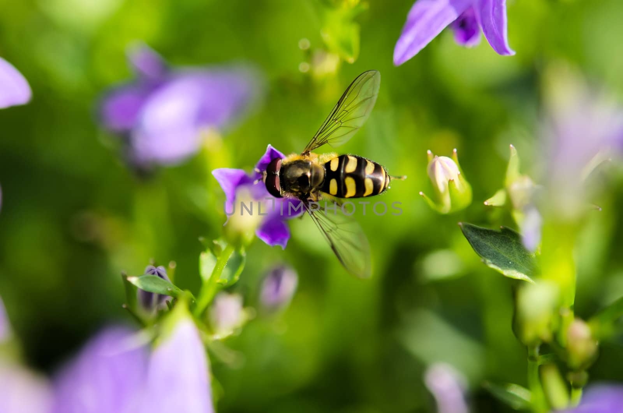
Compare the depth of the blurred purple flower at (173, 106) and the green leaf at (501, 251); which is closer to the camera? green leaf
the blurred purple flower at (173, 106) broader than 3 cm no
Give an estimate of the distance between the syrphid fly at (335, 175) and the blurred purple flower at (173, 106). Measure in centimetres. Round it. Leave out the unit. 3
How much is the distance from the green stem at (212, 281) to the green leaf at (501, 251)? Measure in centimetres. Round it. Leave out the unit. 2
